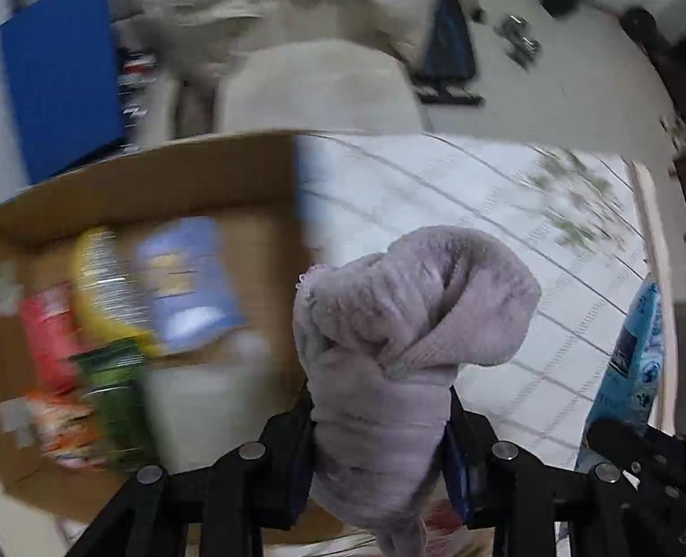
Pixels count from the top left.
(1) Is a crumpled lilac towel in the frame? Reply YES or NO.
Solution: YES
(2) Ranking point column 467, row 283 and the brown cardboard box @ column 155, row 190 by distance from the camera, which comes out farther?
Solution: the brown cardboard box @ column 155, row 190
